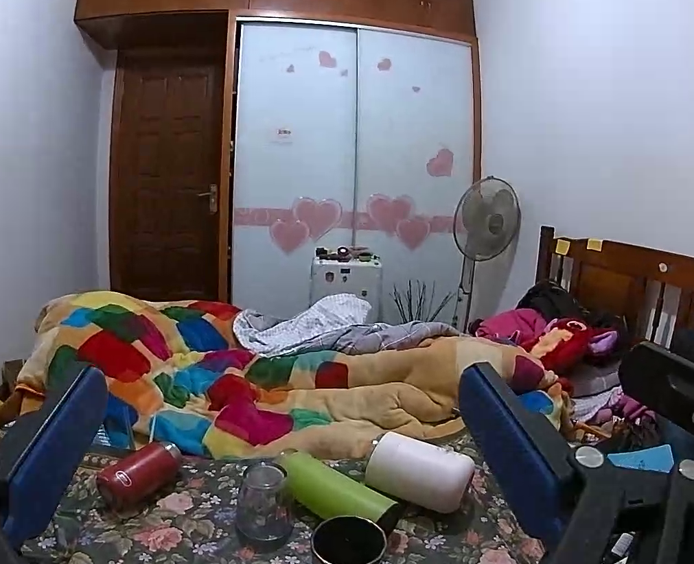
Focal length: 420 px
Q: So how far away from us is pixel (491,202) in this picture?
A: About 199.4 cm.
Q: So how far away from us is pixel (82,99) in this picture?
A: About 214.3 cm.
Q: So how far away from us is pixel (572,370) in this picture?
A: About 117.0 cm.
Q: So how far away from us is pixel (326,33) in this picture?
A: About 216.8 cm.
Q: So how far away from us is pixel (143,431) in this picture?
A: About 71.5 cm.
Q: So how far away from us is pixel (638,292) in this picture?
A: About 122.8 cm.
